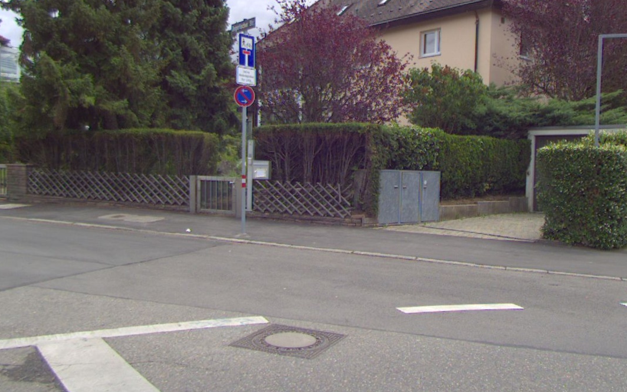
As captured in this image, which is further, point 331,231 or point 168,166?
point 168,166

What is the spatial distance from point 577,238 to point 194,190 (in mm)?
8948

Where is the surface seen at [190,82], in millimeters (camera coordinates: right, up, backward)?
(-3701, 3297, -17561)

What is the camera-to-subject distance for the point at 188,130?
14.9m

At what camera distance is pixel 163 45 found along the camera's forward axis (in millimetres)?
17136

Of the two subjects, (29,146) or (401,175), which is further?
(29,146)

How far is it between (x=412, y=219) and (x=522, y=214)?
3.43 m

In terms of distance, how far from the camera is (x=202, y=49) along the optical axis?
17.9 metres

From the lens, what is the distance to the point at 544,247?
35.4 feet

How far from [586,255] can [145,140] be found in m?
11.3

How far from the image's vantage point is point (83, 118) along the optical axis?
18.2 meters

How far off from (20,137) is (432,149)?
485 inches

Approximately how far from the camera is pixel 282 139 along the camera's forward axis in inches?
559

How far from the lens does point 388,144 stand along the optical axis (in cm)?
1378

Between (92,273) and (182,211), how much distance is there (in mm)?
6809

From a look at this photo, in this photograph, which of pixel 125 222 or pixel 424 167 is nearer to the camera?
pixel 125 222

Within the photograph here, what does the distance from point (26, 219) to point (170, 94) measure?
6.03 m

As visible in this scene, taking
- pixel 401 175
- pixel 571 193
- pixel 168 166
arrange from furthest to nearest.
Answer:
pixel 168 166 → pixel 401 175 → pixel 571 193

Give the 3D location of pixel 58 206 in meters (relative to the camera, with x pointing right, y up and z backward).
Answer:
(-6.68, -0.25, -15.47)

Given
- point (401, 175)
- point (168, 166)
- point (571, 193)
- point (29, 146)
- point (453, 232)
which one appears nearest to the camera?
point (571, 193)

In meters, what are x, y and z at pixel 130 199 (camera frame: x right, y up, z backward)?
(-4.84, -0.07, -15.58)

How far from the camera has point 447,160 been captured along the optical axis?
1518 cm

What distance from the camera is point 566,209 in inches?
447
